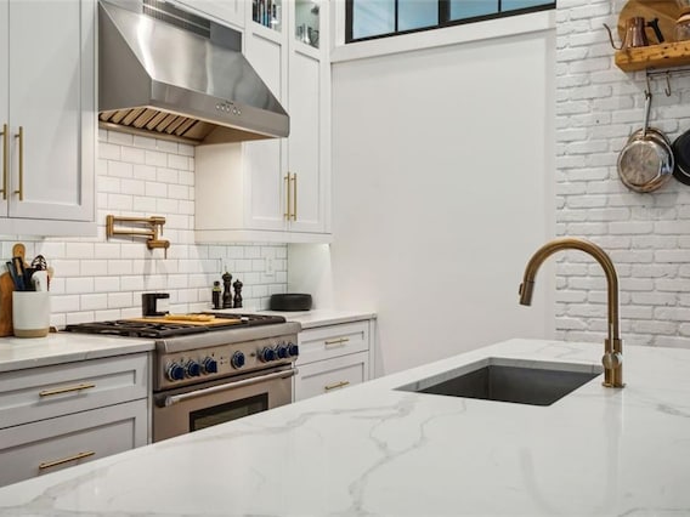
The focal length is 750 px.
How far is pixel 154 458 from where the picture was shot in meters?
1.25

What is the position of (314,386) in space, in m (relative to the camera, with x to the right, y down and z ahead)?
(-0.17, 0.70, 4.11)

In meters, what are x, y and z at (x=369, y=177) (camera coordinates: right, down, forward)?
(0.16, -0.52, 4.77)

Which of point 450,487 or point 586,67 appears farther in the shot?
point 586,67

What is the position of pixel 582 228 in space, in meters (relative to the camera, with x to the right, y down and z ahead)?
(1.27, -0.16, 4.00)

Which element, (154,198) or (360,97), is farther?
(360,97)

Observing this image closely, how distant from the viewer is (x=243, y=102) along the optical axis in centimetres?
372

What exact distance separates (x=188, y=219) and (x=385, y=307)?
1.34 m

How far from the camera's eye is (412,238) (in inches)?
181

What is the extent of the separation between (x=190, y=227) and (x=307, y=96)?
1.14 m

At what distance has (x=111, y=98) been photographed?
3.21m

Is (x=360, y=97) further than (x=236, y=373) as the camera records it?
Yes

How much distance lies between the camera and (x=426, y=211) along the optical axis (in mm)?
4552

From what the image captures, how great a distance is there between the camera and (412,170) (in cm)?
461

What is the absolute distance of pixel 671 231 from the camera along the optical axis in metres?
3.77

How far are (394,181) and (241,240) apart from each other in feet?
3.63

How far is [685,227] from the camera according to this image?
3733mm

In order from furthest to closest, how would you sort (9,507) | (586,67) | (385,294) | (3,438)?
(385,294) > (586,67) > (3,438) > (9,507)

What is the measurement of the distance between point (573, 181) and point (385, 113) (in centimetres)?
129

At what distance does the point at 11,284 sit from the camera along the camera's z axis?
317 centimetres

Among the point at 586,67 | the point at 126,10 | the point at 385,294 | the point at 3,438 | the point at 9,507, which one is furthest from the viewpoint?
the point at 385,294

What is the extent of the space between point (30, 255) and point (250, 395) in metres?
1.17

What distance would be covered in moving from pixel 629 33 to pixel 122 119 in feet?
8.41
